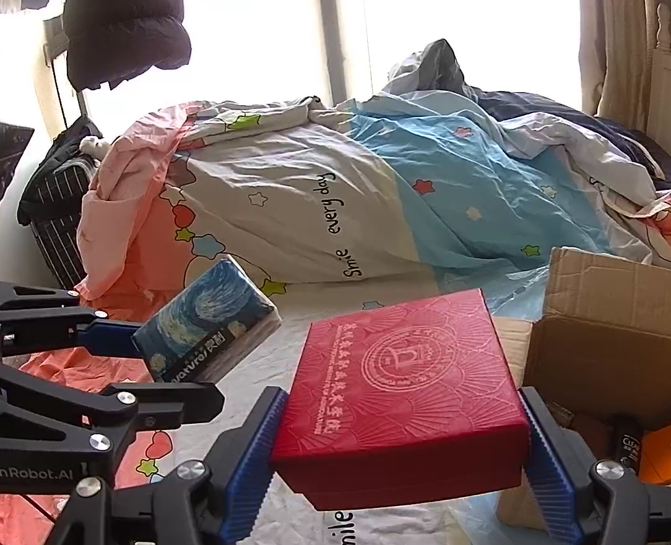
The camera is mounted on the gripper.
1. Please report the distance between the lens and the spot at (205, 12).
109.9 cm.
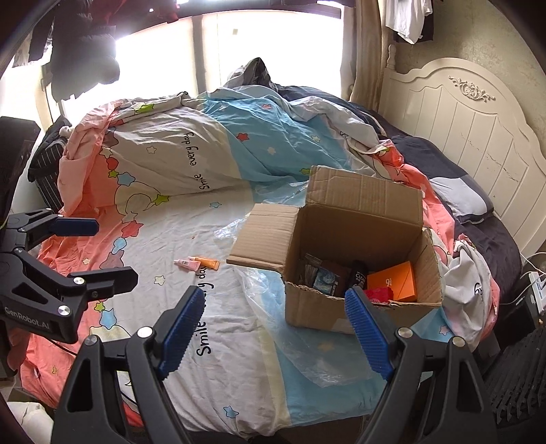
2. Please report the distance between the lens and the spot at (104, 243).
48.3 cm.
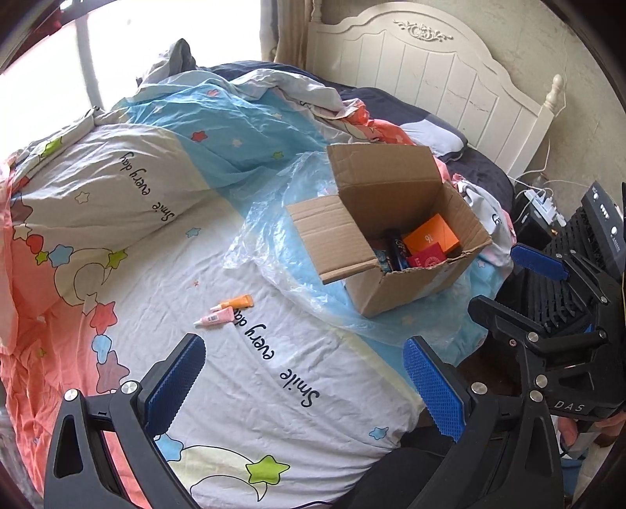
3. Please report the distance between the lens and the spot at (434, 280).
33.9 cm.
